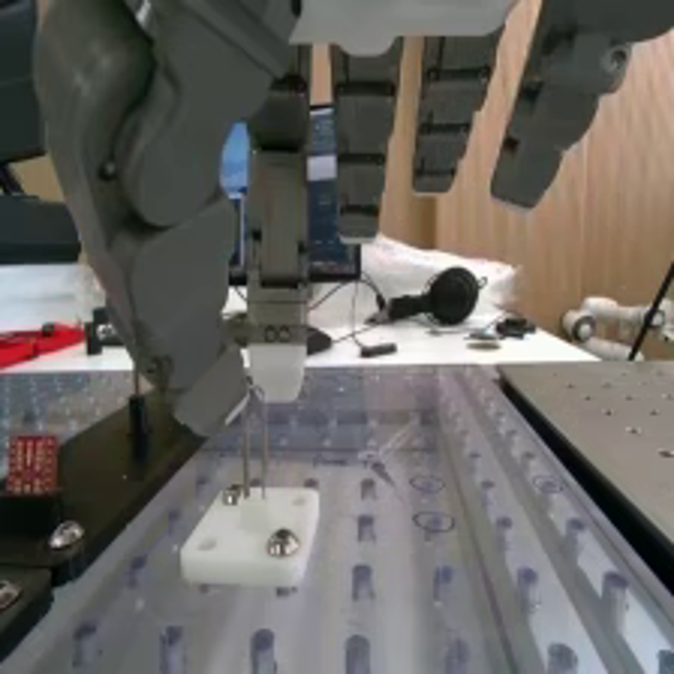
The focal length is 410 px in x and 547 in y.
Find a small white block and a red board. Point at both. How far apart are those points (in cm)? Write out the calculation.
Small white block: pixel (230, 543), depth ≈ 13.2 cm
Red board: pixel (34, 458), depth ≈ 15.3 cm
Offset in the image plane ≈ 8.0 cm
Depth offset = 15.3 - 13.2 = 2.1 cm
Straight-line distance = sqrt(offset in the image plane^2 + depth offset^2) = sqrt(8.0^2 + 2.1^2) = 8.3 cm
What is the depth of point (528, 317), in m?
2.403
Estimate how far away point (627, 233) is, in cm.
243.5
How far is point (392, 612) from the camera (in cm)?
11.4
